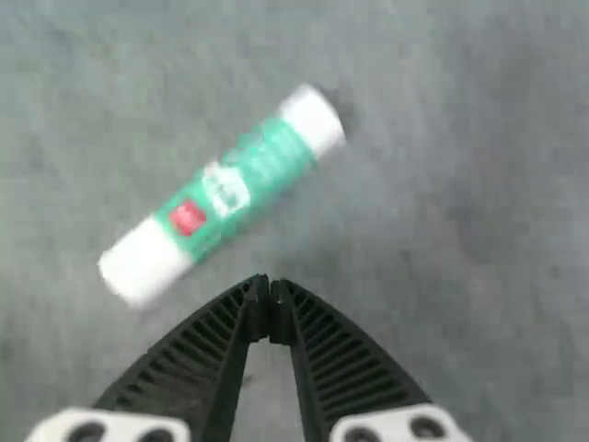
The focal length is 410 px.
Operator: What's the range from the camera to the point at [51, 181]?
(a) 0.13 m
(b) 0.09 m
Robot: (a) 0.13 m
Operator: what depth is the point at [300, 348] at
(a) 0.20 m
(b) 0.03 m
(c) 0.10 m
(d) 0.05 m
Robot: (c) 0.10 m
Operator: How far do you reckon the point at [9, 43] is from the point at [525, 377]?
(a) 0.09 m
(b) 0.04 m
(c) 0.20 m
(d) 0.43 m
Robot: (c) 0.20 m
